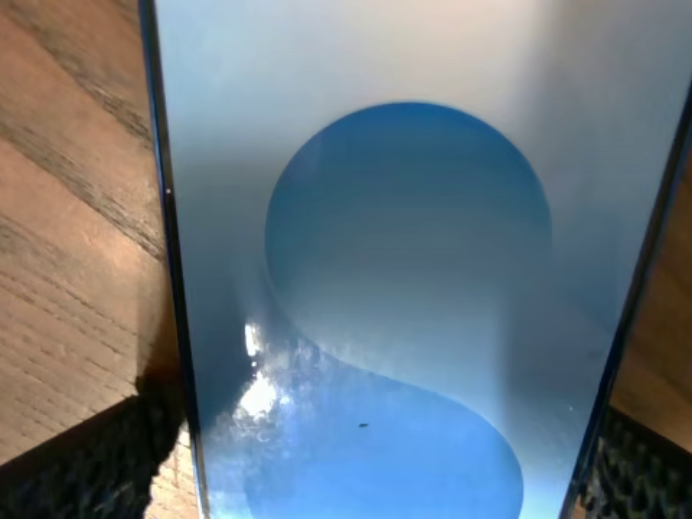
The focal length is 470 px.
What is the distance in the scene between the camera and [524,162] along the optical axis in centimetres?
6.8

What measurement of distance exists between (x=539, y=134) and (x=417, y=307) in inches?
1.27

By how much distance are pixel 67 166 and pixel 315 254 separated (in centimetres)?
4.4

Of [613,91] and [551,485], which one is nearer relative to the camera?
[613,91]

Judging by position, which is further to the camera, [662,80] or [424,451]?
[424,451]

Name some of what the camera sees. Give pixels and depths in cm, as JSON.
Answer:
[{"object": "phone", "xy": [410, 260], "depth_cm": 7.3}]

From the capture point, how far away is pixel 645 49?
6.3 cm

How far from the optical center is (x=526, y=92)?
65 mm

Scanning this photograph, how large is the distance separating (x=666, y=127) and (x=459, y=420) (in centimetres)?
5.9

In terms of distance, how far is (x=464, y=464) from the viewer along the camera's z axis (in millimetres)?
87

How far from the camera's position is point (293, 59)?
65mm

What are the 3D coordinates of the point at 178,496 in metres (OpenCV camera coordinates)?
(-0.038, 0.054, 0.108)

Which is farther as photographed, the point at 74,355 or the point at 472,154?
the point at 74,355

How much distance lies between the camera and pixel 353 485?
0.296 ft

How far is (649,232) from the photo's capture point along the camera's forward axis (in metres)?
0.075

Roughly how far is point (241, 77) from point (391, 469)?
2.86 inches

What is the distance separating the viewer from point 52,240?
0.085m

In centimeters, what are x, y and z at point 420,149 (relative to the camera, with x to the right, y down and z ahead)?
(1.1, -1.6, 6.8)
